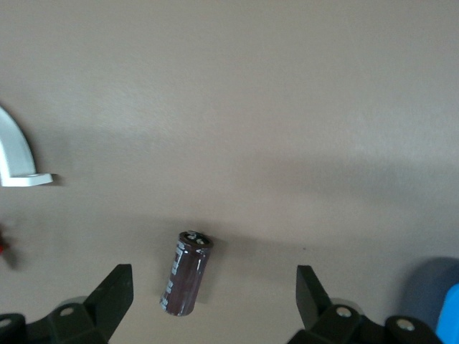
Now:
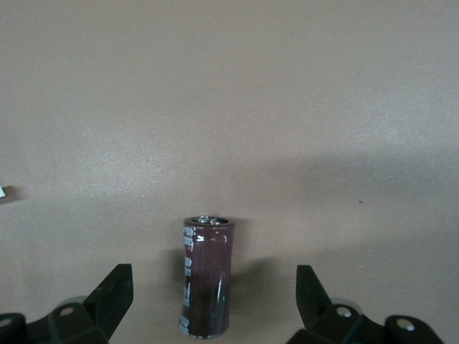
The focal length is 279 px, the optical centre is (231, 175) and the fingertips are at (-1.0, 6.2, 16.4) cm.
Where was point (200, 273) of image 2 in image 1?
[181, 275]
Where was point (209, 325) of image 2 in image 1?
[180, 308]
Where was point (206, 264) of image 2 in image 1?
[187, 270]
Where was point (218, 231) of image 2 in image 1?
[200, 251]
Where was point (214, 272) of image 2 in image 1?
[191, 276]
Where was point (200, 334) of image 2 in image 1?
[173, 312]
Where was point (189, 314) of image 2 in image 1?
[169, 298]
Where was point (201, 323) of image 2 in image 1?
[176, 306]
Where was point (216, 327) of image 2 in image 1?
[184, 310]
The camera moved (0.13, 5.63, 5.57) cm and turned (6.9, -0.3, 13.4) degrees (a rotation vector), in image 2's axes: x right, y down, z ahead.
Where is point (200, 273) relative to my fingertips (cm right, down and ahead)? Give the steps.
In image 1: (181, 275)
Lens distortion: small
With the camera's turn undone = (181, 275) rotated by (-6.9, 0.3, -13.4) degrees = (210, 324)
Shift in y = 324 - 273 = 51 px
Pixels from centre = 324 - 175 = 149 px
Depth = (focal length * move down - pixels from centre * move ahead) / shift = (279 * 5.63 - 149 * 5.57) / 51 = (1570.77 - 829.93) / 51 = 740.84 / 51 = 14.5 cm
Right of the camera = (x - centre x) * depth / focal length = (200 - 231) * 14.5 / 279 = -1.6 cm
Down from the camera = (y - centre y) * depth / focal length = (273 - 175) * 14.5 / 279 = 5.1 cm
From the fingertips = (right, down, depth) - fingertips = (-1.6, 5.1, 14.5) - (-1.0, 6.2, 16.4) = (-0.6, -1.1, -1.9) cm
Between the fingers? maybe
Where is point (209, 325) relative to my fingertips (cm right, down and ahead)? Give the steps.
In image 1: (180, 308)
Lens distortion: small
With the camera's turn undone = (180, 308) rotated by (-6.9, 0.3, -13.4) degrees = (216, 360)
Shift in y = 360 - 325 = 35 px
Pixels from centre = 360 - 175 = 185 px
Depth = (focal length * move down - pixels from centre * move ahead) / shift = (279 * 5.63 - 185 * 5.57) / 35 = (1570.77 - 1030.45) / 35 = 540.32 / 35 = 15.4 cm
Right of the camera = (x - centre x) * depth / focal length = (209 - 231) * 15.4 / 279 = -1.2 cm
Down from the camera = (y - centre y) * depth / focal length = (325 - 175) * 15.4 / 279 = 8.3 cm
From the fingertips = (right, down, depth) - fingertips = (-1.2, 8.3, 15.4) - (-1.0, 6.2, 16.4) = (-0.2, 2.1, -1.0) cm
Between the fingers? no
